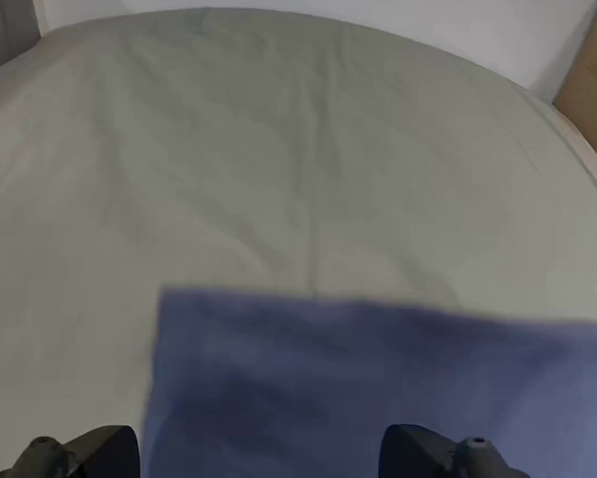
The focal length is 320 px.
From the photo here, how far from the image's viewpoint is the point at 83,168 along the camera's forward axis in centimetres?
19.5

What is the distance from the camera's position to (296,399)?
0.12m

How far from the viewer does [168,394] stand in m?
0.11

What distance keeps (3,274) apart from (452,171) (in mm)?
345

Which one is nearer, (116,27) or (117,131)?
(117,131)

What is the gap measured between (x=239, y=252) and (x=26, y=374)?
125 mm

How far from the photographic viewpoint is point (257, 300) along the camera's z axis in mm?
150

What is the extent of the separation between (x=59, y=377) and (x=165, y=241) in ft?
0.29

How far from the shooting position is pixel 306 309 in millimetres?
152

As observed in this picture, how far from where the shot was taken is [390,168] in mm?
249

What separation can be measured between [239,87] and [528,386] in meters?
0.34

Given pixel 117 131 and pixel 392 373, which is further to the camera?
pixel 117 131

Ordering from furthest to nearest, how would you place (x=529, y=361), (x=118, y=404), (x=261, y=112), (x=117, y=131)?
(x=261, y=112) → (x=117, y=131) → (x=529, y=361) → (x=118, y=404)

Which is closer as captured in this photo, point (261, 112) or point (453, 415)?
point (453, 415)

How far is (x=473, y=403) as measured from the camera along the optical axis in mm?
135

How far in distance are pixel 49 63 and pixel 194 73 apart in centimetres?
27.4

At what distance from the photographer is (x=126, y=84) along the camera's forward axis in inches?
11.48

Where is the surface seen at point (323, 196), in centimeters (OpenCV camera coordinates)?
(1.6, -2.8, 20.9)

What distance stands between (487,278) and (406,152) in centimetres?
13.1

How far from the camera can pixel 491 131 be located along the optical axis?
14.86 inches

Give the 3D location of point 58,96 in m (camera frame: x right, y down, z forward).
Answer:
(-0.254, -0.171, 0.270)

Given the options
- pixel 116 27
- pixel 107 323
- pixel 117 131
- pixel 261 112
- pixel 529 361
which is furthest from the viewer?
pixel 116 27

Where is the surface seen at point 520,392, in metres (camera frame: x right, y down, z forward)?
(0.131, 0.080, 0.143)
